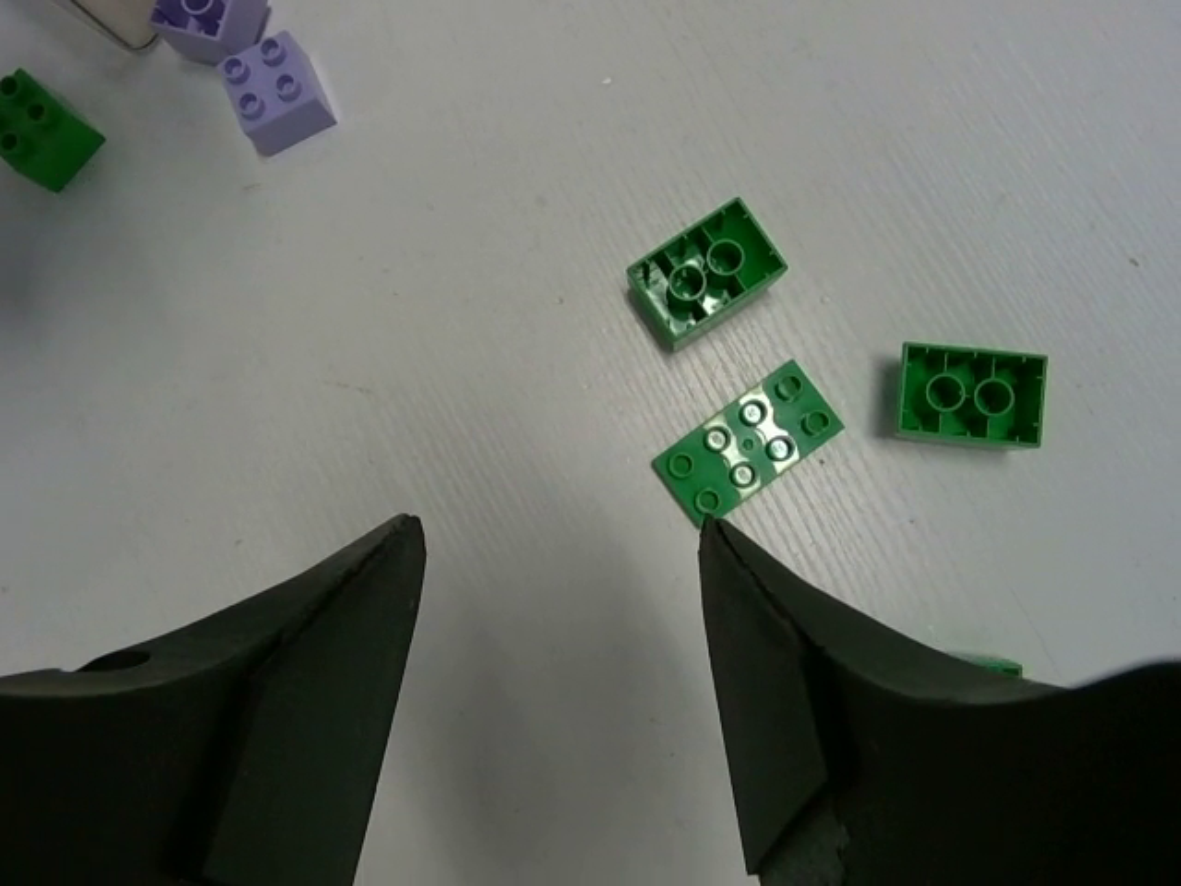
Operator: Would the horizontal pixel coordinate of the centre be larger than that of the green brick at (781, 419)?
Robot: No.
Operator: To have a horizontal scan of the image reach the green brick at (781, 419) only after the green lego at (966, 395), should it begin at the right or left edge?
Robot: Right.
